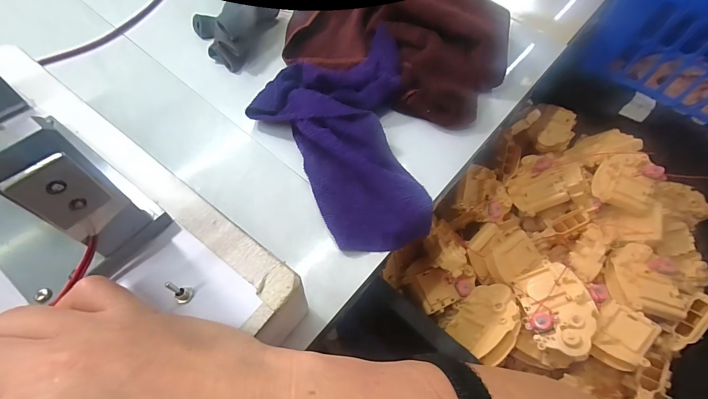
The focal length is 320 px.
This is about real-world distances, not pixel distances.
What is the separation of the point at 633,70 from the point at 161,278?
722 mm

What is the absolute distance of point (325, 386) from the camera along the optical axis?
0.433ft

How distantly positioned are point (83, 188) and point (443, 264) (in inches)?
13.18

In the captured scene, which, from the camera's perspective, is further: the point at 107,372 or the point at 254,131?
the point at 254,131

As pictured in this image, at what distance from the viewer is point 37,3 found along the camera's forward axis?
0.41 meters

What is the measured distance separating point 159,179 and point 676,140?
0.69 m

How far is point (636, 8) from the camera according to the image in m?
0.49

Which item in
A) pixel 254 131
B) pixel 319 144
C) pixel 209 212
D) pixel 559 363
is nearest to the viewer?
pixel 209 212

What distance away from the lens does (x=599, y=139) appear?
1.703 ft

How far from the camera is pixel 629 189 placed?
44.1 cm

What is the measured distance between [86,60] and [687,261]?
80.7 cm

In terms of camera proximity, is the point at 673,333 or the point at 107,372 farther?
the point at 673,333

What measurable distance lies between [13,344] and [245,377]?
8.1 centimetres

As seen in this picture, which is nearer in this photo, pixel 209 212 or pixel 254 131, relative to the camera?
pixel 209 212

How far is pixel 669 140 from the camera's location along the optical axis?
0.49 metres

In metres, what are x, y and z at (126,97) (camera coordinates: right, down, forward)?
(-0.234, -0.104, 0.324)

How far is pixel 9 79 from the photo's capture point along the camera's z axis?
235mm

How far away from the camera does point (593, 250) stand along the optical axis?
15.74 inches

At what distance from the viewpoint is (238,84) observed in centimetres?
35.6

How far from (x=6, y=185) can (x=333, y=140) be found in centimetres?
20.2

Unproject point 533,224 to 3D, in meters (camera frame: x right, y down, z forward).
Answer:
(0.290, 0.040, 0.509)

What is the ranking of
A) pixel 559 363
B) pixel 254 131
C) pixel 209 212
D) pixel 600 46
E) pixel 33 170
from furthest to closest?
pixel 600 46 → pixel 559 363 → pixel 254 131 → pixel 209 212 → pixel 33 170

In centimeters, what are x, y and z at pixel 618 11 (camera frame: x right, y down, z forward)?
(41.9, -29.8, 50.0)
